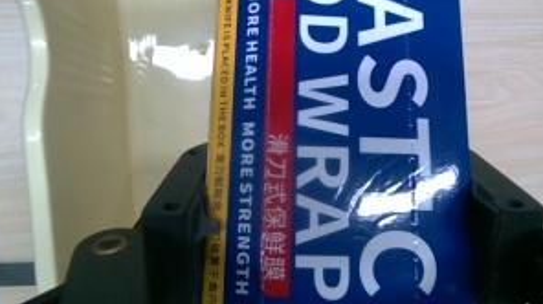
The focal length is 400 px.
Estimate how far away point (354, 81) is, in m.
0.089
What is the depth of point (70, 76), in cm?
24.4
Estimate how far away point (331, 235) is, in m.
0.081
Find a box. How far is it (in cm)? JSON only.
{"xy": [338, 286], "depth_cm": 7.9}
